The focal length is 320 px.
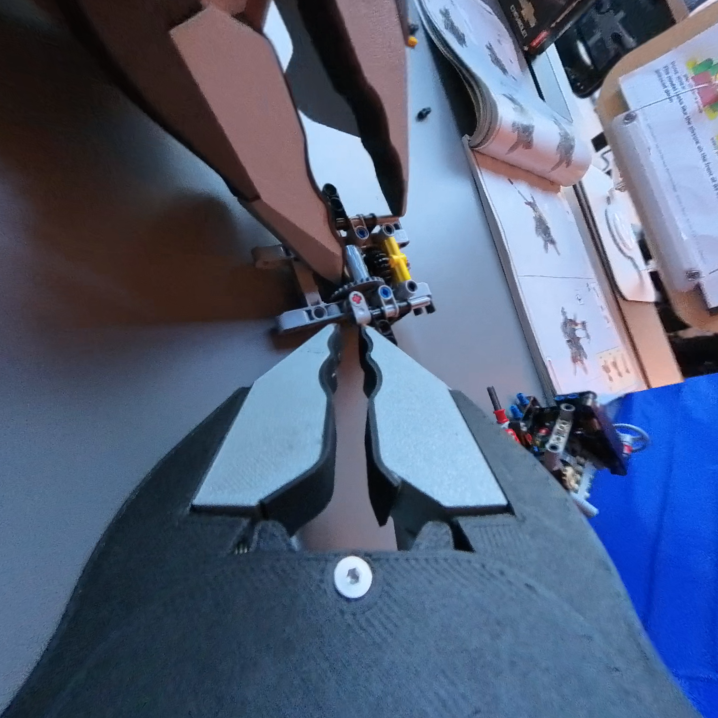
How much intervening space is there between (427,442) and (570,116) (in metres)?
0.676

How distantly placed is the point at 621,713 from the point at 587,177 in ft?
2.044

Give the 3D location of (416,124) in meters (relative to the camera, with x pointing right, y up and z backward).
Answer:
(0.046, 0.189, -0.259)

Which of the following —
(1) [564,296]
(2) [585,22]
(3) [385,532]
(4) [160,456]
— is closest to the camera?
(4) [160,456]

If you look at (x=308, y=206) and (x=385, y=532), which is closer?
(x=308, y=206)

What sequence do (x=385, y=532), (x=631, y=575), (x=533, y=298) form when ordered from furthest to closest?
(x=533, y=298)
(x=631, y=575)
(x=385, y=532)

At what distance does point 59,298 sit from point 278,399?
0.280ft

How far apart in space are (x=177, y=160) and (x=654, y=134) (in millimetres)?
498

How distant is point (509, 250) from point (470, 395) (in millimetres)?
146

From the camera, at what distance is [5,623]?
82 mm

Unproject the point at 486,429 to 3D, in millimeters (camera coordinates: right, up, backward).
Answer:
(33, -18, -83)

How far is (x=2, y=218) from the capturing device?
0.333ft

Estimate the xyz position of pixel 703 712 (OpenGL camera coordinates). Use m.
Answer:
(0.138, -0.141, -0.130)

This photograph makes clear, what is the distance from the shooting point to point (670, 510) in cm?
21.0

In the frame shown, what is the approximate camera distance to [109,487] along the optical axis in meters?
0.100

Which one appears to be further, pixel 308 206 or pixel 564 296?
pixel 564 296

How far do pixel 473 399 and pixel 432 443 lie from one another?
0.148 m

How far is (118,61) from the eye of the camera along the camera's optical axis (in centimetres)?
6.9

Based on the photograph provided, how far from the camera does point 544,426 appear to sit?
23.1 centimetres

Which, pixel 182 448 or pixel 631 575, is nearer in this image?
pixel 182 448

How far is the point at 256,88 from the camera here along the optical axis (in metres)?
0.088

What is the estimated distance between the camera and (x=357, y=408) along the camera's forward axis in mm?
160

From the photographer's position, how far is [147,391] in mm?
112
